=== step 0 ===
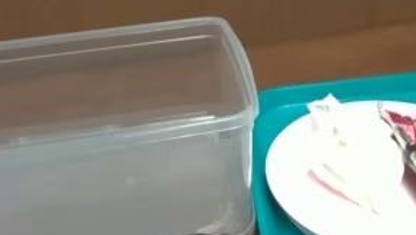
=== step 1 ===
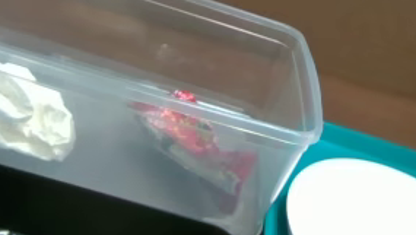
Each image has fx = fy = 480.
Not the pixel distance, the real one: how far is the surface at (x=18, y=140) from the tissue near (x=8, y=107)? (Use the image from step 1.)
Estimated: 0.9 in.

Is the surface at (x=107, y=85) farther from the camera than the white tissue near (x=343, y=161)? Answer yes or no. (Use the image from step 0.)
Yes.

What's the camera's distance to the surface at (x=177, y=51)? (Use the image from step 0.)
Approximately 16.9 in.

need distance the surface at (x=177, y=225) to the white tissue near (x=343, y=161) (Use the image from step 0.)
Roughly 5.3 in in a straight line.

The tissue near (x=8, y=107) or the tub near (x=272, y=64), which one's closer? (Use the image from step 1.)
The tissue.

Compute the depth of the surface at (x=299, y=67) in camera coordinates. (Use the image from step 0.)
That's 21.9 in.

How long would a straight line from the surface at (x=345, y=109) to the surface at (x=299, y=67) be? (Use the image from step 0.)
6.8 in

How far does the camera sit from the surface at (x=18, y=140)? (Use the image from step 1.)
It's roughly 11.6 in from the lens.

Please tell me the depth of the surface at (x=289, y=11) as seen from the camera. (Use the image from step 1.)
That's 23.2 in.

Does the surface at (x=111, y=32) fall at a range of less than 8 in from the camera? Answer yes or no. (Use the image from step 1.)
No.

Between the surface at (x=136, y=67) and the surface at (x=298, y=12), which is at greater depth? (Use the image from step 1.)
The surface at (x=298, y=12) is farther.

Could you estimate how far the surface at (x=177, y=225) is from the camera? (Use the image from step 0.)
Depth: 12.2 in.

